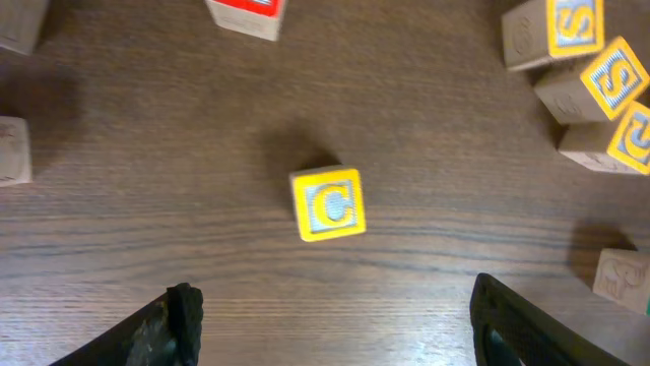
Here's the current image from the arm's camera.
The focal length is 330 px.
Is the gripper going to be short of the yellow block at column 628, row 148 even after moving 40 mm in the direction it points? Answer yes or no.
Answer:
Yes.
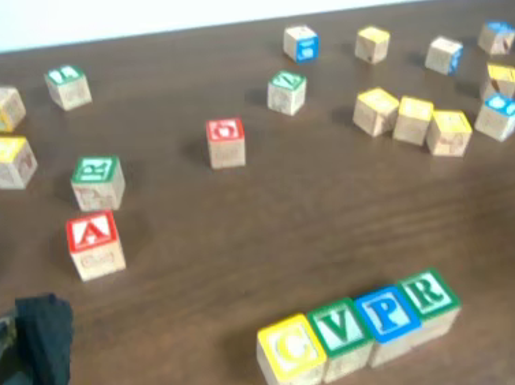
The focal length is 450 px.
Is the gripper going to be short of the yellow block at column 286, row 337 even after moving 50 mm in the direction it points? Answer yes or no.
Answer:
Yes.
